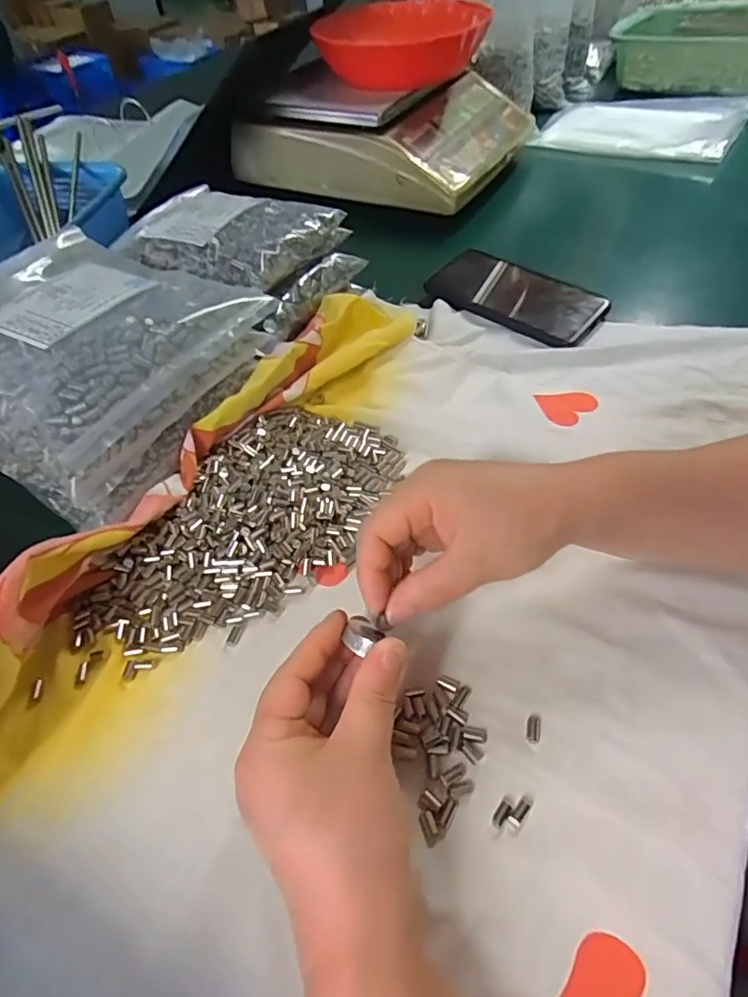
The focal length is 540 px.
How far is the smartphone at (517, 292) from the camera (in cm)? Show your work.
Edges: (439, 269), (593, 329)
True size across the line of sight ≈ 15.7 cm
Apparent size = sqrt((593 - 439)^2 + (329 - 269)^2) = 165 px
Distance = focal length * true size / apparent size = 540 * 15.7 / 165 = 51.4 cm
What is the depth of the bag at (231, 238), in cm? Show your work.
Edges: (111, 247), (349, 231)
True size across the line of sight ≈ 20.9 cm
Apparent size = sqrt((349 - 111)^2 + (247 - 231)^2) = 239 px
Distance = focal length * true size / apparent size = 540 * 20.9 / 239 = 47.2 cm
